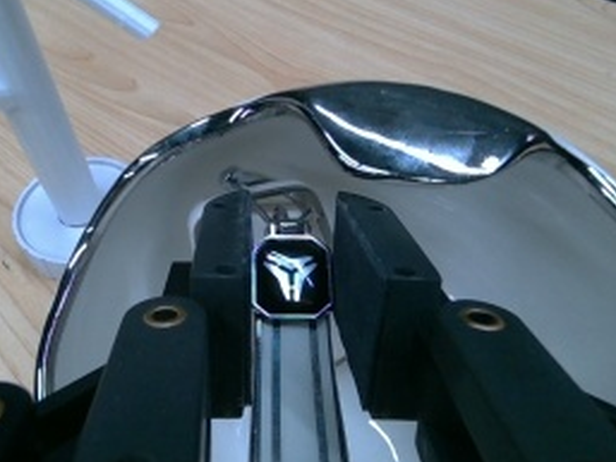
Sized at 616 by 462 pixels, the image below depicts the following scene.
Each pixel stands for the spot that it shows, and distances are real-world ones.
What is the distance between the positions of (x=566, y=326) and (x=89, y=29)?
12.15 inches

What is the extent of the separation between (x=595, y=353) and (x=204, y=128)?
0.298 feet

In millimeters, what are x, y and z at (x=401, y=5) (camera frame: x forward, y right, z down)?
(328, 57, -140)

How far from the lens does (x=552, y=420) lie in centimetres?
5.7

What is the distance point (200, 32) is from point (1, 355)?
0.705 ft

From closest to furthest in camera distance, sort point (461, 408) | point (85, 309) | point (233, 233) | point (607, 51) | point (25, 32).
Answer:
1. point (461, 408)
2. point (233, 233)
3. point (85, 309)
4. point (25, 32)
5. point (607, 51)

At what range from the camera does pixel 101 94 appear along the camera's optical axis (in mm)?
277

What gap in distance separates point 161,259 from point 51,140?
0.08 metres

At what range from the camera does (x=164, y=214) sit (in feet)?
0.39

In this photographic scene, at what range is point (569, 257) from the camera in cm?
12.6

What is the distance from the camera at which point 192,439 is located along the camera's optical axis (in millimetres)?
52

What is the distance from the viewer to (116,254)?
0.12 m

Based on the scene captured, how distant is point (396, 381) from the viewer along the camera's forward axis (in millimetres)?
81

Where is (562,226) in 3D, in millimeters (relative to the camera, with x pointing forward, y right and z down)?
(123, 56, -1)

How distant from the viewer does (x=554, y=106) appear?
28.0 cm

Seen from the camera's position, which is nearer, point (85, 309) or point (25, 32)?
point (85, 309)

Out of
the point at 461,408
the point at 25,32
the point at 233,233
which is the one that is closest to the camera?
the point at 461,408

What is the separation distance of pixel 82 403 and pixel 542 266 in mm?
112

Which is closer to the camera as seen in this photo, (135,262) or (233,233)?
(233,233)

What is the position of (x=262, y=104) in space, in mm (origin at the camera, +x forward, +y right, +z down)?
(99, -9, -24)

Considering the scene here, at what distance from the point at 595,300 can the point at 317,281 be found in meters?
0.06

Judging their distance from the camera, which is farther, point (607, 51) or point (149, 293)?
point (607, 51)

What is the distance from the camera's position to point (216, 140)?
101mm
